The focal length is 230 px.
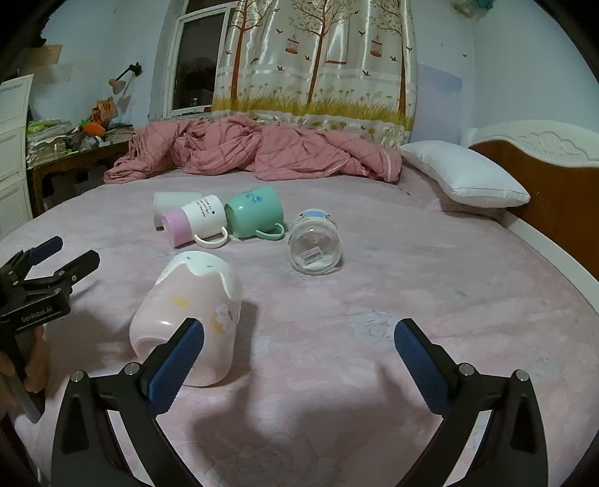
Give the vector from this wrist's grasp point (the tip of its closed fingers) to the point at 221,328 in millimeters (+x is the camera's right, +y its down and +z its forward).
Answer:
(-57, 17, 21)

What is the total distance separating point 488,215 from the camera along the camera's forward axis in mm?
737

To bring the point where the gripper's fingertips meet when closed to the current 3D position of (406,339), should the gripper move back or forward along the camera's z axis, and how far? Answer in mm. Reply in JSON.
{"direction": "back", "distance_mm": 33}

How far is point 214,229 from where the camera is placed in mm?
406

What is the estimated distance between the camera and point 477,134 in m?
0.92

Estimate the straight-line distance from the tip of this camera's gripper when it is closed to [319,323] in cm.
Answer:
12.1

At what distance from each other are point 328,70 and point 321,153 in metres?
0.57

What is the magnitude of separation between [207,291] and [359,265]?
0.26 metres

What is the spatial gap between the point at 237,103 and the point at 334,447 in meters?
1.53

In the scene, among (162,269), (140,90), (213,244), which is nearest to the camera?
(162,269)

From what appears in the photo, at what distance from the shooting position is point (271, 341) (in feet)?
0.69

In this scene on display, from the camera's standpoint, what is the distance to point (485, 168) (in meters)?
0.60

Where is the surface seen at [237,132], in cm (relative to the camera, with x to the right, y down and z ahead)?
(-31.6, -60.2, 100.9)

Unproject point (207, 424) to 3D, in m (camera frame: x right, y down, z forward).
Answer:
(-0.067, 0.125, 0.123)

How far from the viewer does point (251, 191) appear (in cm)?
42.5

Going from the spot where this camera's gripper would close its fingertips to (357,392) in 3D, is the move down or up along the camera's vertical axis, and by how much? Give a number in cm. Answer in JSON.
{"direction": "down", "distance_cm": 7.8}

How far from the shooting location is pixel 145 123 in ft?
4.15

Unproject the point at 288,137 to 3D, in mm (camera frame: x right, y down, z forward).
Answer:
(-61, -564, 1029)

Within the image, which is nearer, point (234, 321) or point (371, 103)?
point (234, 321)

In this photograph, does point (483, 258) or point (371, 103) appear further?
point (371, 103)

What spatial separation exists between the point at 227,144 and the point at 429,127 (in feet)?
3.84

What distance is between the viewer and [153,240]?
1.275 ft

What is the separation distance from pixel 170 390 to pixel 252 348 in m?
0.14

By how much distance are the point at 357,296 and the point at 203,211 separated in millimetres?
297

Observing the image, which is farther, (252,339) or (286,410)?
(252,339)

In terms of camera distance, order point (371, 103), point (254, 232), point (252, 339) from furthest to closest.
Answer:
1. point (371, 103)
2. point (254, 232)
3. point (252, 339)

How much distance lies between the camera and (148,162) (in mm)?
884
